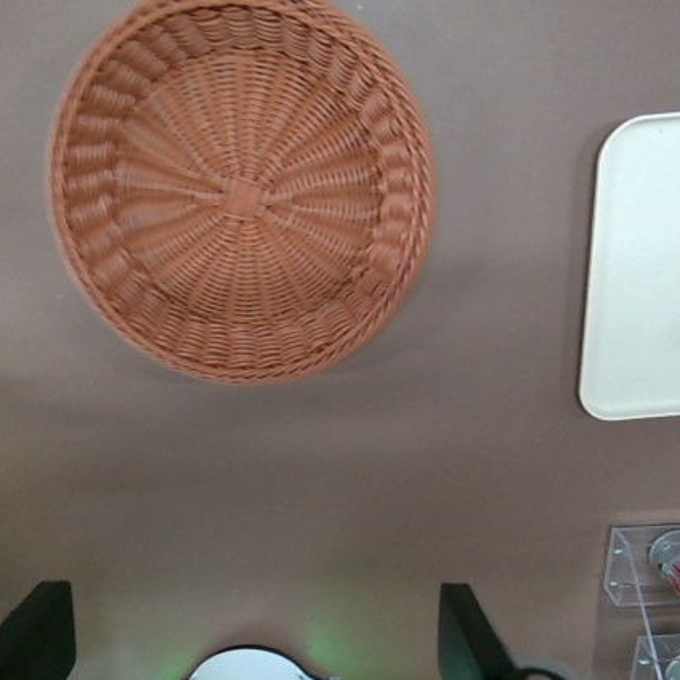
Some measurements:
Query: Relative to my gripper, is the basket near [241, 159] on the left or the right?
Result: left
Query: From the gripper's perspective, how far above or below its aim is the basket near [241, 159] (mm)?
Result: up: 181 millimetres
Query: What's the depth to the basket near [241, 159] (mm)?
Result: 496 millimetres
